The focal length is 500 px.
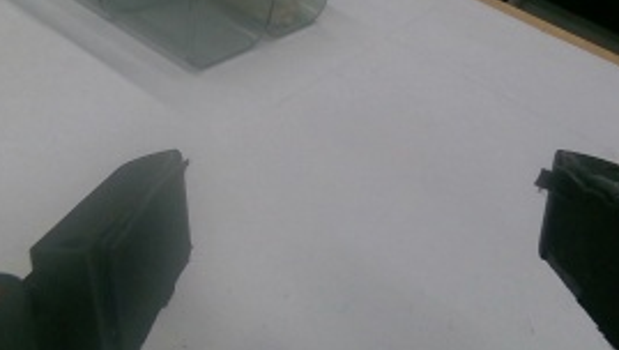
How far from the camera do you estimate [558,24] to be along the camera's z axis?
5.005 feet

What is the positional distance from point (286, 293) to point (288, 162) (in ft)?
0.21

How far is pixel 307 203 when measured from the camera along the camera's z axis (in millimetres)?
193

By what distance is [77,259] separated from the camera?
6.3cm

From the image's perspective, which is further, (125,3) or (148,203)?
(125,3)

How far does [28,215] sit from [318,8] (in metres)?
0.21

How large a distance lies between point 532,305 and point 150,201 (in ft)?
0.51

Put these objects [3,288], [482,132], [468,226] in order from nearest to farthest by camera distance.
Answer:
1. [3,288]
2. [468,226]
3. [482,132]

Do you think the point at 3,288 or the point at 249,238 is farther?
the point at 249,238

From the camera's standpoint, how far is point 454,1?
16.23 inches

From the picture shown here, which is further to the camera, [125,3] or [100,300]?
[125,3]

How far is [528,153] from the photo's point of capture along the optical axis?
0.854ft

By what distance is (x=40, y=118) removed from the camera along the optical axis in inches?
7.61

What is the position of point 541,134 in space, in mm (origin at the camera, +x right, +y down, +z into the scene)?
(132, -23, 278)

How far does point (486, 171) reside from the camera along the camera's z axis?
0.781 ft

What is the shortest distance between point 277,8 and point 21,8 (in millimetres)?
126

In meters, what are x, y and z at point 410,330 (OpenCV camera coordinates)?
(0.033, 0.050, 0.162)

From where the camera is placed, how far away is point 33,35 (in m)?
0.23

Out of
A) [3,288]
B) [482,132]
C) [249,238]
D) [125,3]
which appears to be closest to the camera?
[3,288]

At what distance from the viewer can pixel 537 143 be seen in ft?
0.89

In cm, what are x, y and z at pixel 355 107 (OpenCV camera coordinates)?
(2.3, -3.4, 25.3)

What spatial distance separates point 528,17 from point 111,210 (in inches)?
19.92

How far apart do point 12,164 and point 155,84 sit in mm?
73
